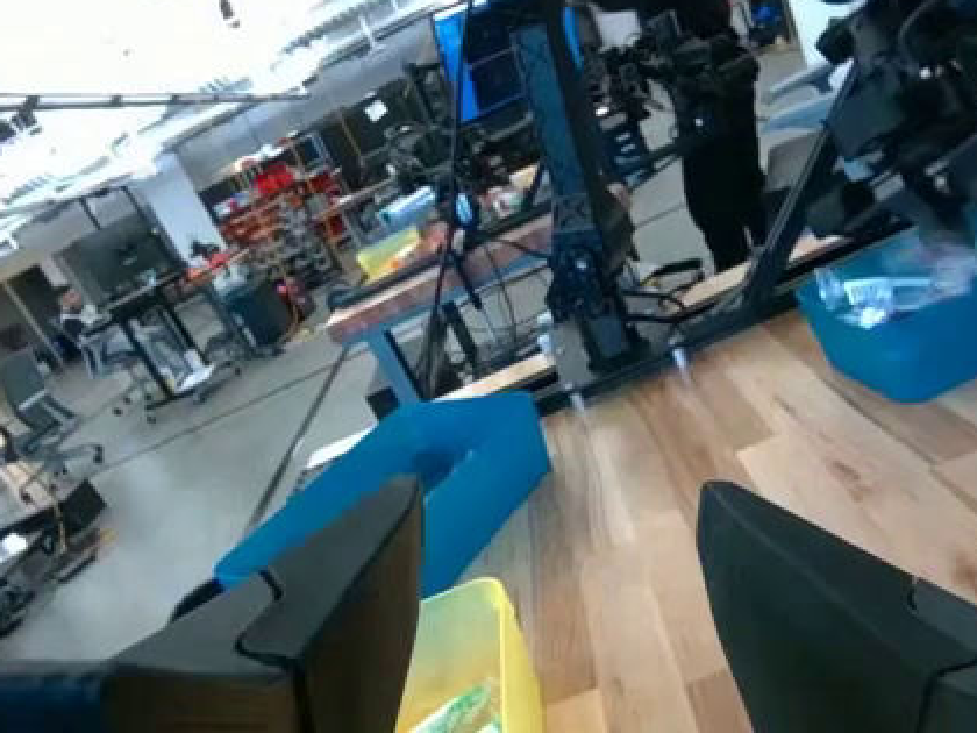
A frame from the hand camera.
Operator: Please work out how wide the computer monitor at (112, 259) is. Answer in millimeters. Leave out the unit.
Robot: 582
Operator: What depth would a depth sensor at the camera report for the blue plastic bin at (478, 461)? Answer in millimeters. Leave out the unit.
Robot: 587
